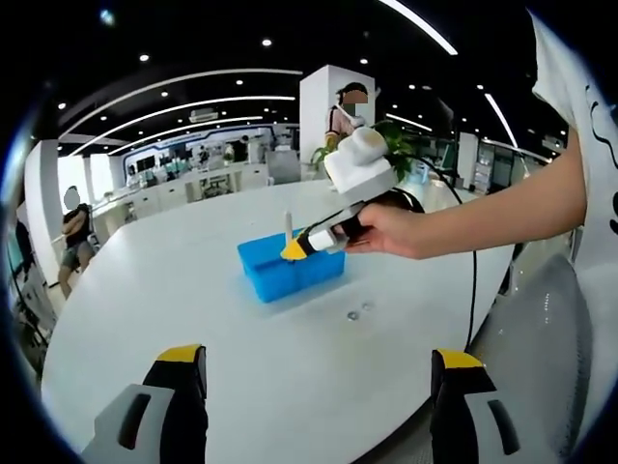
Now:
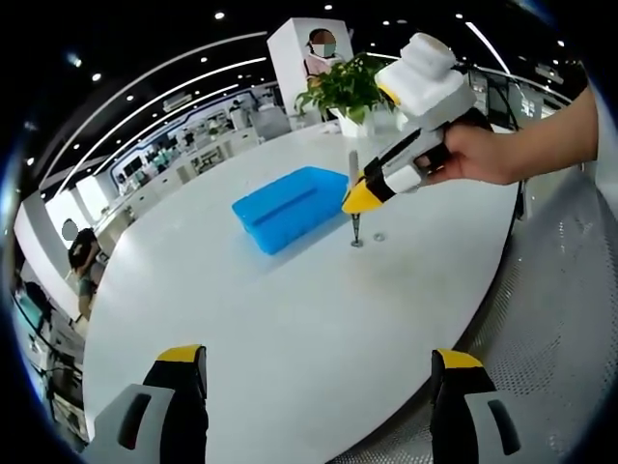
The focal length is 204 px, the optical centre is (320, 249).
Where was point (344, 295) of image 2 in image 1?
[329, 353]
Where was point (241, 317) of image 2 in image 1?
[229, 354]
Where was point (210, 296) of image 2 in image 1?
[200, 325]
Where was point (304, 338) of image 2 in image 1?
[287, 385]
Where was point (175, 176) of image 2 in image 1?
[182, 189]
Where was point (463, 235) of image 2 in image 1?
[445, 313]
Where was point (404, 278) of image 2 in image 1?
[384, 347]
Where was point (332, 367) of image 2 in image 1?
[310, 414]
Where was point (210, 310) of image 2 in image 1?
[198, 339]
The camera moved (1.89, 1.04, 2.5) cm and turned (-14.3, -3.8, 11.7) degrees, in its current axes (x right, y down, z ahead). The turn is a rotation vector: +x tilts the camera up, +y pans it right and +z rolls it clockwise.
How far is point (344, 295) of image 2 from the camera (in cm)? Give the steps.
Match in image 1: (329, 353)
Lens distortion: too large to triangulate
Depth by eye ~ 21.5 cm
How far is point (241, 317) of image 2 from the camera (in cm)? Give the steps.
Match in image 1: (229, 354)
Lens distortion: too large to triangulate
Depth by eye ~ 22.0 cm
